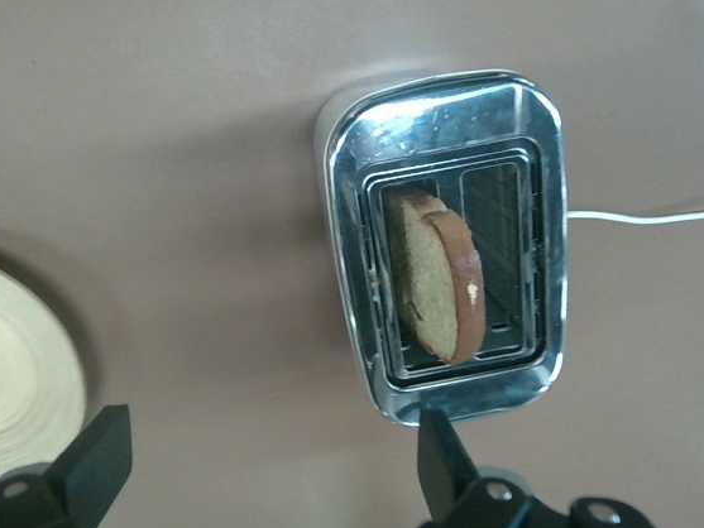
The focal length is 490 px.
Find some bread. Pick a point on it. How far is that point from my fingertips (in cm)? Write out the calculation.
Where the fingertips would meet: at (280, 419), depth ≈ 16.4 cm
Bread: at (437, 278), depth ≈ 29.5 cm
Ahead = object depth − fingertip depth = 29.5 − 16.4 = 13.1 cm
Right of the fingertips ≈ 8.6 cm
Down from the fingertips ≈ -3.8 cm
Total distance = √(ahead² + right² + down²) = √(13.1² + 8.6² + (-3.8)²) = 16.1 cm
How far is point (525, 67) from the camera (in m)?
0.465
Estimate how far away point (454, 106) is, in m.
0.294
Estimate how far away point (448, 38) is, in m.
0.453
